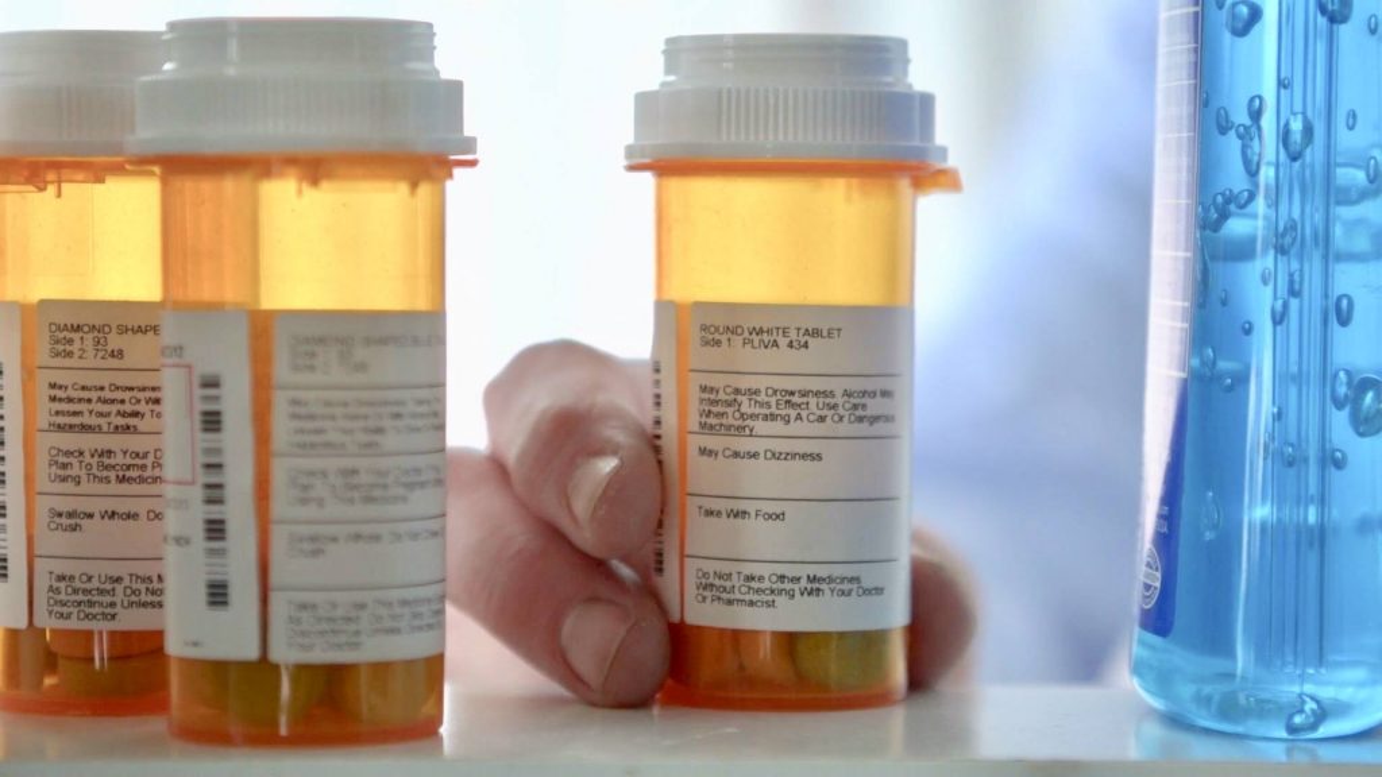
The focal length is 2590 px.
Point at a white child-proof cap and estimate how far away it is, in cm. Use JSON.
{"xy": [298, 91], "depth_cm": 31.1}
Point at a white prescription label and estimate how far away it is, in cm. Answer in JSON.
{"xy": [356, 487], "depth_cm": 31.2}
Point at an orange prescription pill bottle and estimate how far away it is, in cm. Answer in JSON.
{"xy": [302, 374], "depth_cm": 30.9}
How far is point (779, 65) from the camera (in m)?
0.34
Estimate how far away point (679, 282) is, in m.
0.35
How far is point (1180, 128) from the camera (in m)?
0.33
